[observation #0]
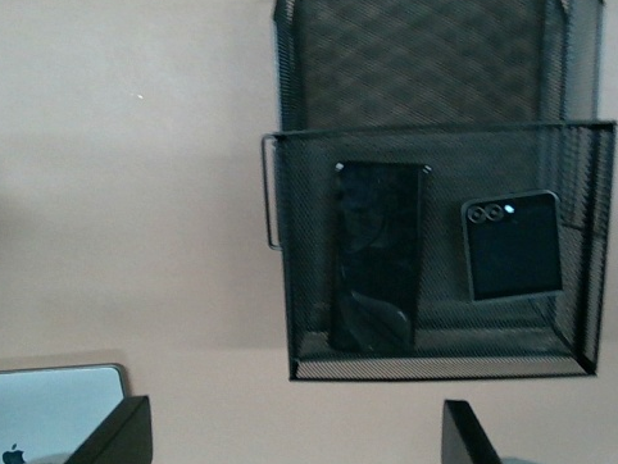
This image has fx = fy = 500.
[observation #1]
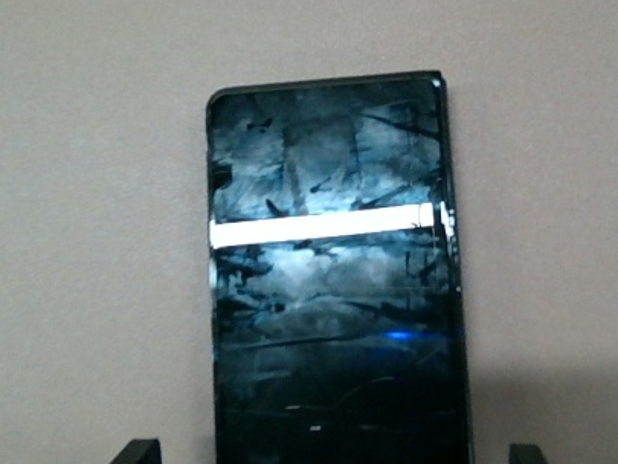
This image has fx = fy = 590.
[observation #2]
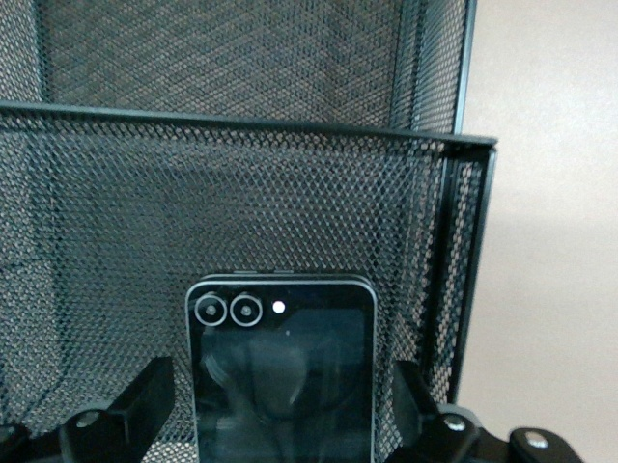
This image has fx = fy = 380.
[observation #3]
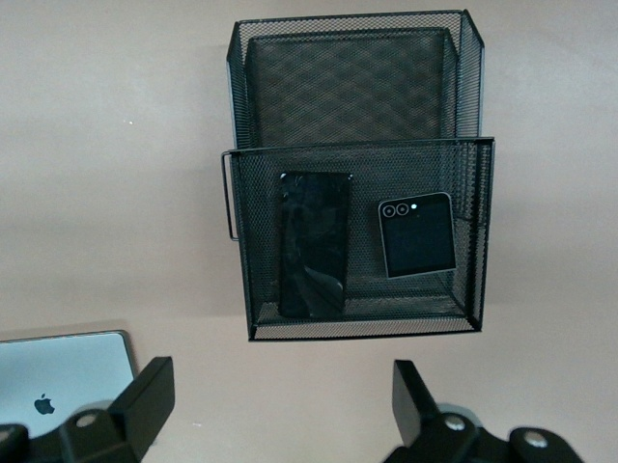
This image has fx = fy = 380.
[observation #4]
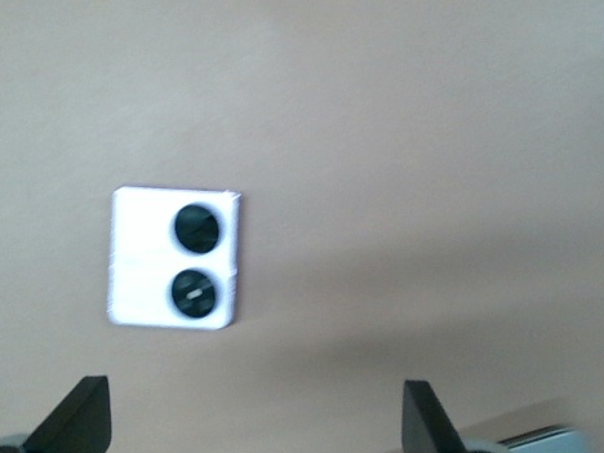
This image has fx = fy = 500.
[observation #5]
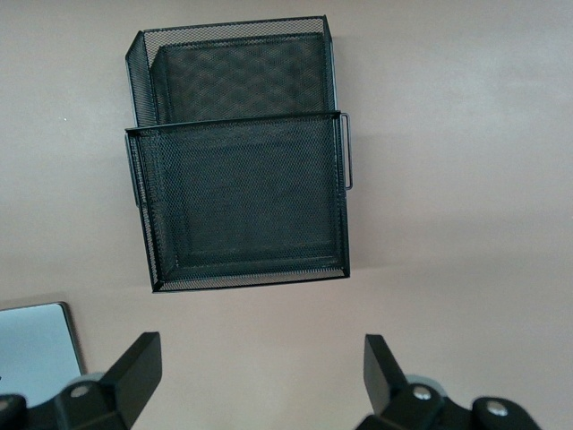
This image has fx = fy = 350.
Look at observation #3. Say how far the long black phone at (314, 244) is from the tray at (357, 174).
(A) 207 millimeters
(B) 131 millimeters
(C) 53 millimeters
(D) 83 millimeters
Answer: (D) 83 millimeters
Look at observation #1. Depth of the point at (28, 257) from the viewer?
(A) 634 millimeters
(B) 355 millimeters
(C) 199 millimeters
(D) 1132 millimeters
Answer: (C) 199 millimeters
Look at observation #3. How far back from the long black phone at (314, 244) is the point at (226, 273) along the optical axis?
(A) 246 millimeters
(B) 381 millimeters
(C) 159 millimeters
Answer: (C) 159 millimeters
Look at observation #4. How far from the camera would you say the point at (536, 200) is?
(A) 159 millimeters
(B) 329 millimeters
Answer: (B) 329 millimeters
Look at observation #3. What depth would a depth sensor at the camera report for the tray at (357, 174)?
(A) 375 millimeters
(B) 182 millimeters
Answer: (A) 375 millimeters
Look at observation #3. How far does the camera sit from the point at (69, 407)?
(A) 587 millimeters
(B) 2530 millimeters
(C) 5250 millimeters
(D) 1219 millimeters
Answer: (A) 587 millimeters
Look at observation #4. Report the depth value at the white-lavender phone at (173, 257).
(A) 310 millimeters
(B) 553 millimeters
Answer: (A) 310 millimeters
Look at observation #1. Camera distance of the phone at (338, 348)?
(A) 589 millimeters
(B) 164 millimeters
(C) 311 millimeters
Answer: (B) 164 millimeters
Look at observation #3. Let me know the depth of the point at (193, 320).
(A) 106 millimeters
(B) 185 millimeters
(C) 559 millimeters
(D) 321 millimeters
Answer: (C) 559 millimeters
